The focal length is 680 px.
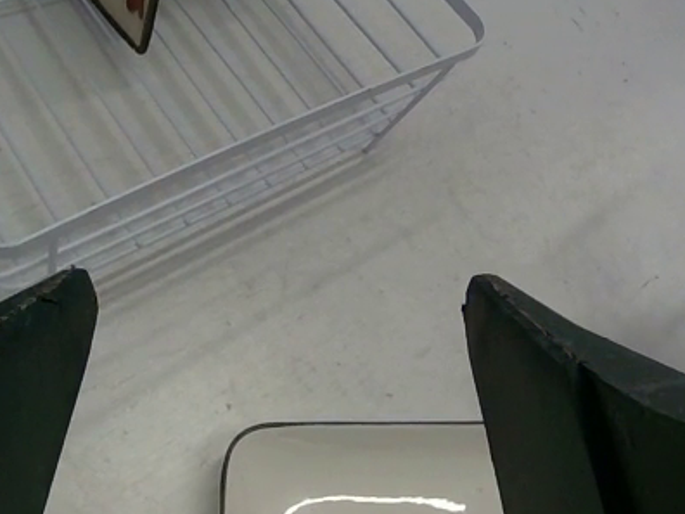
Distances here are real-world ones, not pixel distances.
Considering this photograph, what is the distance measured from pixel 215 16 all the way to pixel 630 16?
0.429 m

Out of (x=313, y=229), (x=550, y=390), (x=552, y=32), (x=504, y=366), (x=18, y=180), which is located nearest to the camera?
(x=550, y=390)

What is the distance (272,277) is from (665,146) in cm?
38.9

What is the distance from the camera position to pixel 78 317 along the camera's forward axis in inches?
5.54

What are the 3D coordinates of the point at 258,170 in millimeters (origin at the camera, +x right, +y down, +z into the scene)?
(-55, -56, 435)

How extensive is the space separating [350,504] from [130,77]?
11.50 inches

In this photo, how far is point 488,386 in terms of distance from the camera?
13.5cm

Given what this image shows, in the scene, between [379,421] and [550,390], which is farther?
[379,421]

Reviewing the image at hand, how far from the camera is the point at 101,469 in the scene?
12.89 inches

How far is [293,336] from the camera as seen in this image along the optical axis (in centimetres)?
39.4

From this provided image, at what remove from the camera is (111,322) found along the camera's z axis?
358 mm

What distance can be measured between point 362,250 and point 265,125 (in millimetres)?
107

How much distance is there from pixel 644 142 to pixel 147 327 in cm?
44.9

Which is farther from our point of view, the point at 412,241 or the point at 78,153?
the point at 412,241

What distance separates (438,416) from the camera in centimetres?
40.7

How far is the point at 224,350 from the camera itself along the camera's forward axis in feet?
1.232

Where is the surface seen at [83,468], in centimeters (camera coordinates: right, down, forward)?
(-12.4, 10.1, 32.5)

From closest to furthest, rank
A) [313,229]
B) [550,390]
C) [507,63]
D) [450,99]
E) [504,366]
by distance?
[550,390] < [504,366] < [313,229] < [450,99] < [507,63]

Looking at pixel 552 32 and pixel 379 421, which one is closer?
pixel 379 421

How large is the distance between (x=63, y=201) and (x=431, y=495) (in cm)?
26.3

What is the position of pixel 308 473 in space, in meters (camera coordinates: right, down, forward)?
(-0.018, 0.113, 0.364)

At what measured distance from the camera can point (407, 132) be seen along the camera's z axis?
19.57 inches

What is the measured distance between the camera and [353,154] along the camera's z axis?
470mm
